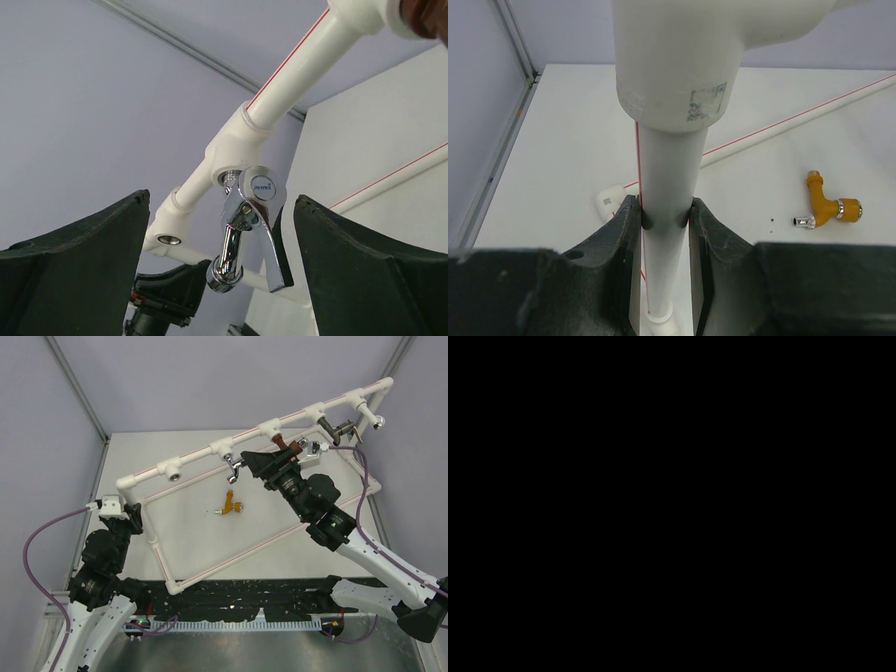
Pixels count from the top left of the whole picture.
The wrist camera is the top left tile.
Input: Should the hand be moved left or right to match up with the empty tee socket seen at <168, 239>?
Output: Left.
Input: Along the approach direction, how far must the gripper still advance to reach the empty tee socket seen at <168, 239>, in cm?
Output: About 5.7 cm.
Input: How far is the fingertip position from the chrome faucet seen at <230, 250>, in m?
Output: About 0.042 m.
